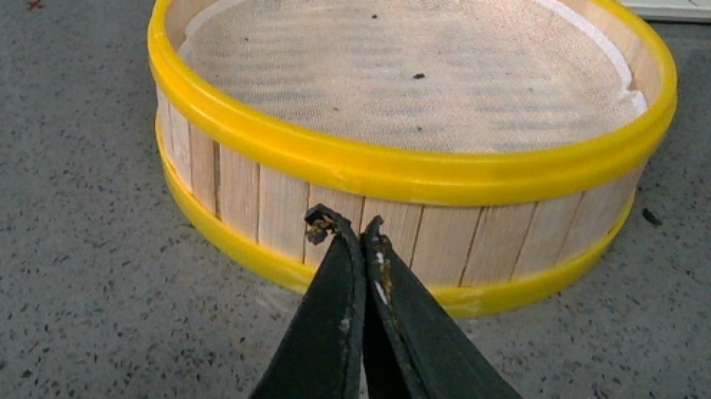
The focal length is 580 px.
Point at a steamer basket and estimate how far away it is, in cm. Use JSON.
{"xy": [496, 230], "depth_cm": 17.7}
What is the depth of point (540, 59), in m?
0.300
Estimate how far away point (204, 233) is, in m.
0.222
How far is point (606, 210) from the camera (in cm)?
19.7
